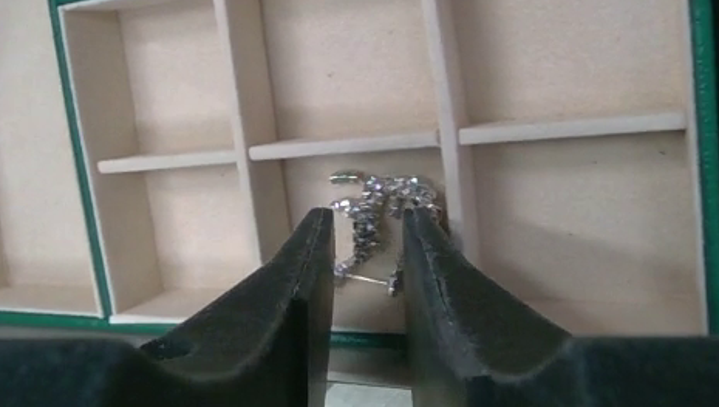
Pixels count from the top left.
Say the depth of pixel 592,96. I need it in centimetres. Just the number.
13
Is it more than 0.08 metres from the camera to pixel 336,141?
Yes
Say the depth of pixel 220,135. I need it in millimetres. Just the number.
173
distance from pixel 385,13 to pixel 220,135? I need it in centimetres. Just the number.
5
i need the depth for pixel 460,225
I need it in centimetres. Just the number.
14
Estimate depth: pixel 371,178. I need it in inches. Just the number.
6
